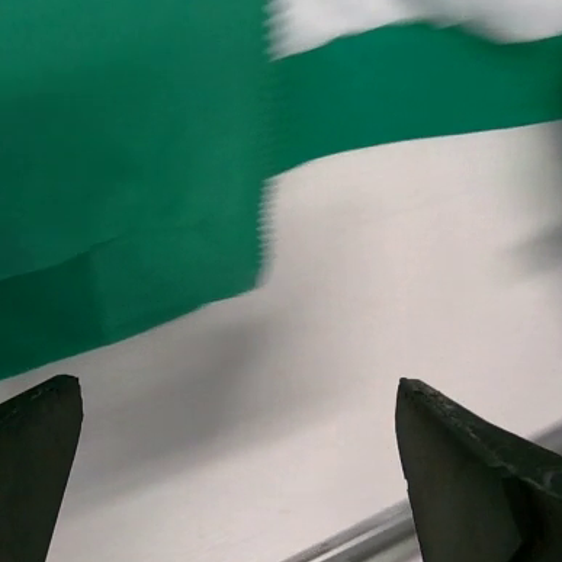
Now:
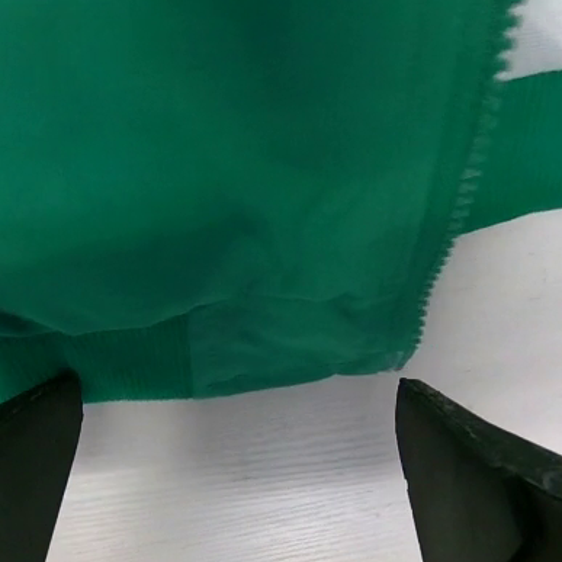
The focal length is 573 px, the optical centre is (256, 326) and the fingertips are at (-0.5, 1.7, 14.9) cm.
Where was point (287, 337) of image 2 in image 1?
[169, 268]
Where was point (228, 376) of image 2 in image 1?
[131, 316]
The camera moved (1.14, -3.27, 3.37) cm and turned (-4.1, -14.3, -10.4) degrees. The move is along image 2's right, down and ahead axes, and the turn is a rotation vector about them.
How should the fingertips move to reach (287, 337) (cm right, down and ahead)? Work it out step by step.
Same point in image 1: (169, 268)
Lens distortion: small
Corrected for the turn = (169, 268) rotated by (4.1, 14.3, 10.4) degrees = (328, 225)
Shift in y = 225 - 337 = -112 px
Pixels from centre = 225 - 326 = -101 px
Depth = (focal length * move down - pixels from centre * move ahead) / shift = (573 * (-3.27) - (-101) * 3.37) / (-112) = (-1873.71 - (-340.37)) / (-112) = -1533.34 / (-112) = 13.7 cm
Right of the camera = (x - centre x) * depth / focal length = (287 - 256) * 13.7 / 573 = 0.7 cm
Down from the camera = (y - centre y) * depth / focal length = (337 - 326) * 13.7 / 573 = 0.3 cm
From the fingertips = (right, down, depth) - fingertips = (0.7, 0.3, 13.7) - (-0.5, 1.7, 14.9) = (1.2, -1.4, -1.2) cm
Would closing now pinch that exact spot? no
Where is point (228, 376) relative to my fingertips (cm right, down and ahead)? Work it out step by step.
Same point in image 1: (131, 316)
Lens distortion: small
Corrected for the turn = (131, 316) rotated by (4.1, 14.3, 10.4) degrees = (282, 266)
Shift in y = 266 - 376 = -110 px
Pixels from centre = 266 - 326 = -60 px
Depth = (focal length * move down - pixels from centre * move ahead) / shift = (573 * (-3.27) - (-60) * 3.37) / (-110) = (-1873.71 - (-202.2)) / (-110) = -1671.51 / (-110) = 15.2 cm
Right of the camera = (x - centre x) * depth / focal length = (228 - 256) * 15.2 / 573 = -0.7 cm
Down from the camera = (y - centre y) * depth / focal length = (376 - 326) * 15.2 / 573 = 1.3 cm
From the fingertips = (right, down, depth) - fingertips = (-0.7, 1.3, 15.2) - (-0.5, 1.7, 14.9) = (-0.2, -0.4, 0.3) cm
Would closing now pinch that exact spot? yes
